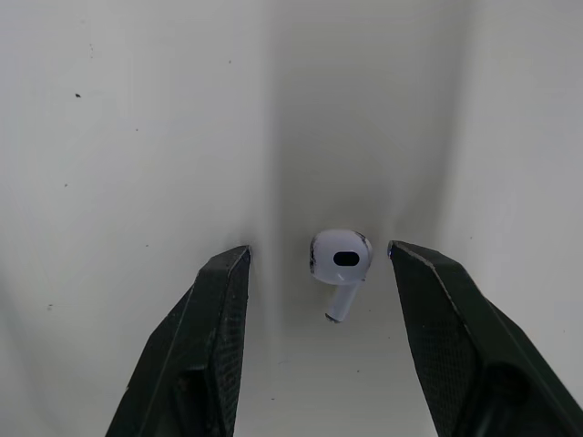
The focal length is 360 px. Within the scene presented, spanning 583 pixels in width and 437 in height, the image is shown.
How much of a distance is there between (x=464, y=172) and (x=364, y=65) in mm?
41

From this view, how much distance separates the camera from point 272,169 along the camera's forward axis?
0.096 meters

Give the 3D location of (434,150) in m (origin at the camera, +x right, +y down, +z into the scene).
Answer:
(0.038, -0.019, 0.096)

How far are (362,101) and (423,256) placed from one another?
41 millimetres

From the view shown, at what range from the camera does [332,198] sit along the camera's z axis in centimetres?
9.9

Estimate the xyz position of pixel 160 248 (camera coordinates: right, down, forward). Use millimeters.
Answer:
(-38, 8, 103)

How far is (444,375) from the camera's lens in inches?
2.73

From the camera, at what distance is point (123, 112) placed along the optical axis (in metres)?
0.089

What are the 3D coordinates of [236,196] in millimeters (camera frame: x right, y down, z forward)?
(-16, -7, 98)

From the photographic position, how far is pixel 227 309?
0.073m

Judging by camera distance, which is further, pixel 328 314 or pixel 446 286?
pixel 328 314

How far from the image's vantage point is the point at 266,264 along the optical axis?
0.346 ft

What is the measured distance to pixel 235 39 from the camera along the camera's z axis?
3.31 inches

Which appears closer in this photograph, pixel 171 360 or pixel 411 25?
pixel 171 360

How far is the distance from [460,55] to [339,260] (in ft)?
0.200

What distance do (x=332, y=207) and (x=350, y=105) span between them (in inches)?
1.09

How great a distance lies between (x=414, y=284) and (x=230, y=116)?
62 millimetres

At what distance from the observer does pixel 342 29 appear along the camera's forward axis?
3.31 inches

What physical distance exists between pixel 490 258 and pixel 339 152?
5.9 cm

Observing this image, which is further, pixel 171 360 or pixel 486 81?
pixel 486 81

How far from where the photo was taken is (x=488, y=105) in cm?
9.3
